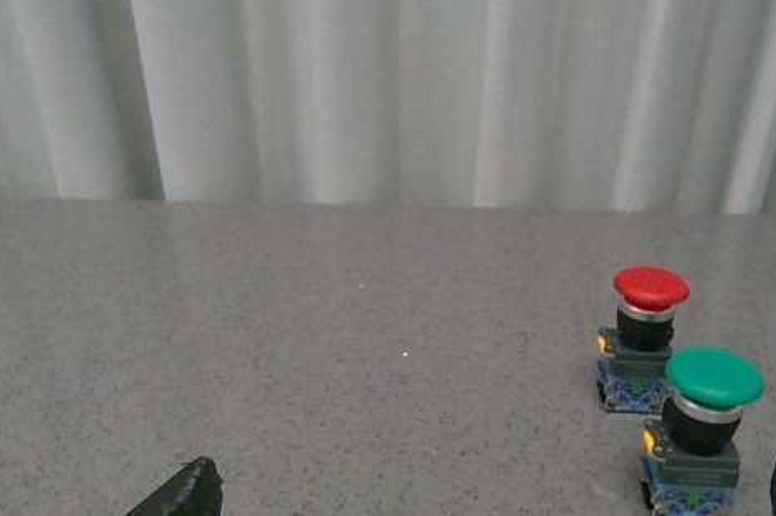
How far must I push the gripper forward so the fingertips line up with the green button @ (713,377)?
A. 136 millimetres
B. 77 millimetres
A.
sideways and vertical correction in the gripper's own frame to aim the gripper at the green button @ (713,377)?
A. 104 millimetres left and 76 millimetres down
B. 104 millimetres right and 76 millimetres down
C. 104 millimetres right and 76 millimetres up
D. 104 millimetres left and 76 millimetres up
B.
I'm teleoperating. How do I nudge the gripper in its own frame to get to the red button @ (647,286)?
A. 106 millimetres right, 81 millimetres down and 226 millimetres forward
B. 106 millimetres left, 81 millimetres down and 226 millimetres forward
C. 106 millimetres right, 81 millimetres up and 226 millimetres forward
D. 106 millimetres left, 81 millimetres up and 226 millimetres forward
A.
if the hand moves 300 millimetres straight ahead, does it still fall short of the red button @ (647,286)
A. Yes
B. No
B.
